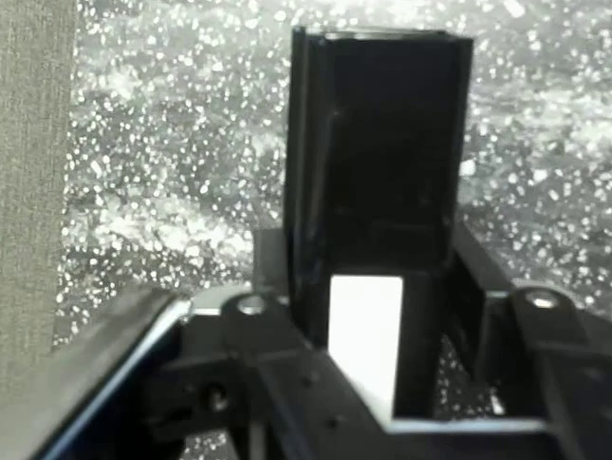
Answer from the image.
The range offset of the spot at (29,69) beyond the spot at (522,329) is 119.4 centimeters.
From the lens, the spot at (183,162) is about 23.8 centimeters away.
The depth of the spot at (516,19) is 21.4 centimeters.
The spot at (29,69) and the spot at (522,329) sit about 136.8 centimeters from each other.
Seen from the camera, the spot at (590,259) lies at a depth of 21.4 centimeters.
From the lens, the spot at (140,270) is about 24.3 centimeters away.
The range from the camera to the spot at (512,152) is 21.6 centimeters.
